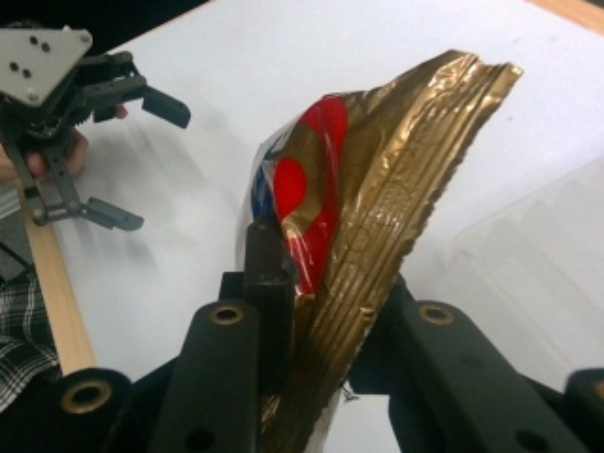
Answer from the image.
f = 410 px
Nearer to camera: the surface at (370, 233), or the surface at (31, 191)?

The surface at (370, 233)

Find the distance between the surface at (57, 138) and the camera. Measure in cm. Roughly is fine. Say it as you would aloud.

Twenty-seven centimetres

If I'm looking through this camera, how far away is the surface at (457, 325)? Measure in cm. Roughly is fine. Say it as you would aloud.

Seven centimetres

From the camera, how far is the surface at (278, 387)? Measure in cm. Roughly is fine. Say it as you would aloud.

Eight centimetres

the depth at the surface at (223, 259)? Measure in cm. Roughly is fine. Say it as you would aloud.

Thirty-one centimetres

